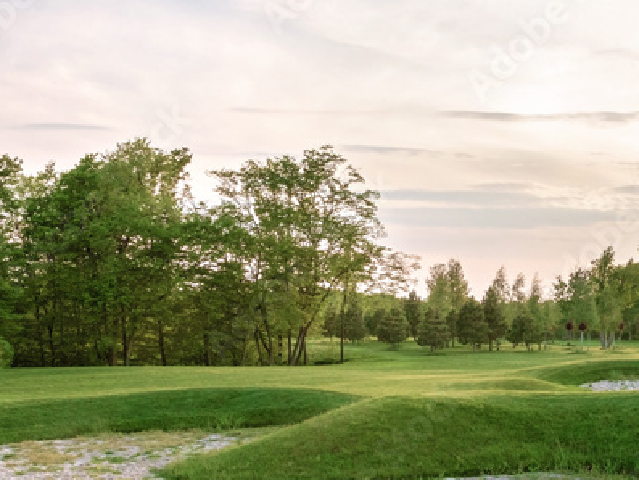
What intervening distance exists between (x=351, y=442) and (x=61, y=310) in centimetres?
4693

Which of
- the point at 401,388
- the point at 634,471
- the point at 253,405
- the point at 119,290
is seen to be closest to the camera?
the point at 634,471

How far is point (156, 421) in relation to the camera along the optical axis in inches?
1071

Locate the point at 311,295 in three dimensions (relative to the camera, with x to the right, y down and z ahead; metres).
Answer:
(-0.33, 4.95, 67.15)

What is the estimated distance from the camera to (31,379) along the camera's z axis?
4139 cm

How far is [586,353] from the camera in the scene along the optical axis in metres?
73.6

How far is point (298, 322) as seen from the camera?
66.0 metres

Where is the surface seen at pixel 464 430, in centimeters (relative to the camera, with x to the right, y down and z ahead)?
(437, 572, 2220)

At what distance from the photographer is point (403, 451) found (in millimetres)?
20852

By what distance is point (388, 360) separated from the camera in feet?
231

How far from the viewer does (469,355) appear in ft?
251

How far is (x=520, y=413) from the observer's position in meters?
23.4

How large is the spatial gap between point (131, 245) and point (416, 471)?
4653cm

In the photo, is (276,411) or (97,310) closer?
(276,411)

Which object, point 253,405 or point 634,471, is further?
point 253,405

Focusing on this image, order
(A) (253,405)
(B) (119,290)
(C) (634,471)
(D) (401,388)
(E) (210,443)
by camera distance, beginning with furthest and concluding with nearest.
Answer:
(B) (119,290)
(D) (401,388)
(A) (253,405)
(E) (210,443)
(C) (634,471)

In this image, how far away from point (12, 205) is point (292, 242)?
2168 centimetres

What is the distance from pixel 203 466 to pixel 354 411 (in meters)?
5.00

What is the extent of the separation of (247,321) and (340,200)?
13.4 meters

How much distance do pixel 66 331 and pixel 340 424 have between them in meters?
46.5

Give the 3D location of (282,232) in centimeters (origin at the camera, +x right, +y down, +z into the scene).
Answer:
(-275, -48, 6693)

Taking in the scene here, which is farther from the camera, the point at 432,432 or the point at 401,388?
the point at 401,388

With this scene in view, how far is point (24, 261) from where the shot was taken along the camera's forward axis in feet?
198
